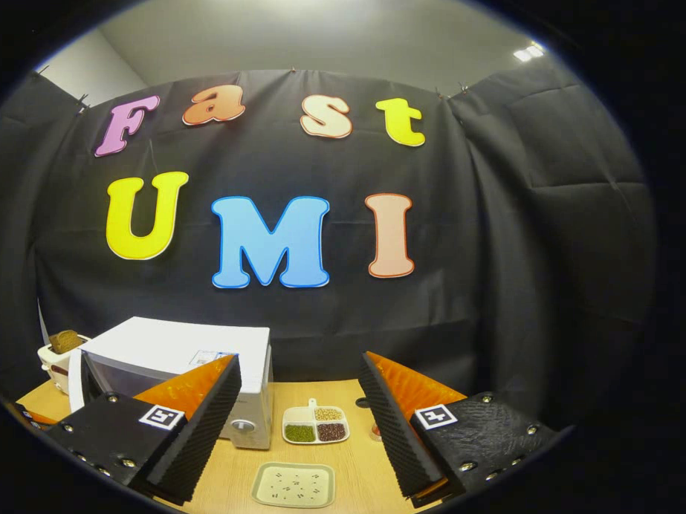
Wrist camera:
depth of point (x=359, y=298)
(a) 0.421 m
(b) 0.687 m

(b)

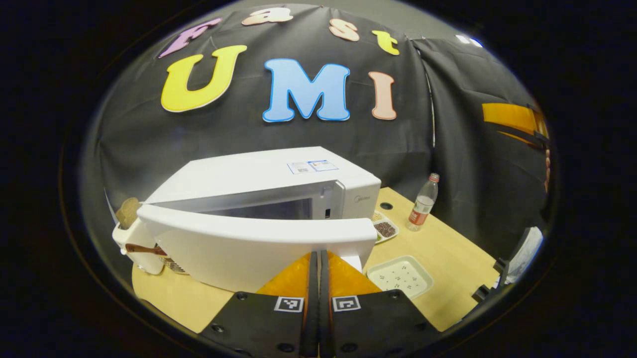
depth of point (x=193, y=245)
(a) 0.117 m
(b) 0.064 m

(a)

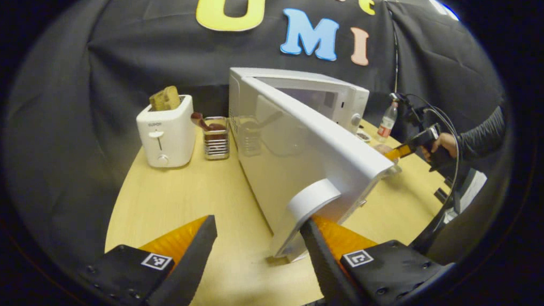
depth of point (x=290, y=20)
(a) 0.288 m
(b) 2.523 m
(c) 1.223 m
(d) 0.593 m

(d)

